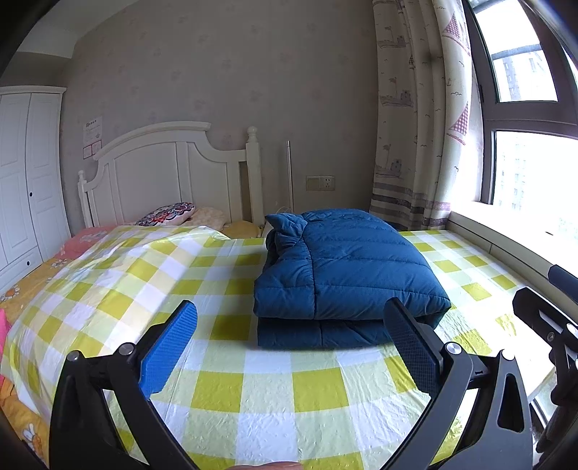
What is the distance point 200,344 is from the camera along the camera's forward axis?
10.71 inches

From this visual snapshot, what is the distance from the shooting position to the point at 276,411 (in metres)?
0.182

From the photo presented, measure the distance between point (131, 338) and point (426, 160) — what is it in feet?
3.401

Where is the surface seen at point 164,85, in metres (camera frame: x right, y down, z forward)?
(-0.822, -1.014, 1.033)

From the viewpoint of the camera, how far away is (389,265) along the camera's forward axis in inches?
10.14

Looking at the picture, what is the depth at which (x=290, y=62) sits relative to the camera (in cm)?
102.5

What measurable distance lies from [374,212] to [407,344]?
1.092 meters

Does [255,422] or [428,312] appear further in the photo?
[428,312]

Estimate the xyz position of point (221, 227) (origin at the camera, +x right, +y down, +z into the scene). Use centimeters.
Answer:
(-37.3, -6.7, 118.9)

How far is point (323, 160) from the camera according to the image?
125.7cm

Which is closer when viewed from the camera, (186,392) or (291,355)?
(186,392)

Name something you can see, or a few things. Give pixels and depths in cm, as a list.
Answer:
- white headboard [170, 174]: 121.2 cm
- yellow-checked bedsheet [267, 391]: 20.8 cm
- folded blue padded jacket [343, 268]: 26.2 cm
- collar [285, 224]: 37.4 cm

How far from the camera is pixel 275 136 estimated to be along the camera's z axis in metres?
1.195

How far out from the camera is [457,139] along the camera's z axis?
0.511m

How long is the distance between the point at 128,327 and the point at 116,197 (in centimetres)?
146.3

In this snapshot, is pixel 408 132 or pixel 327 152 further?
pixel 327 152

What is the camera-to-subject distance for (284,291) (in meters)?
0.246

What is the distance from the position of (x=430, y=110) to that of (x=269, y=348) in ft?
3.126
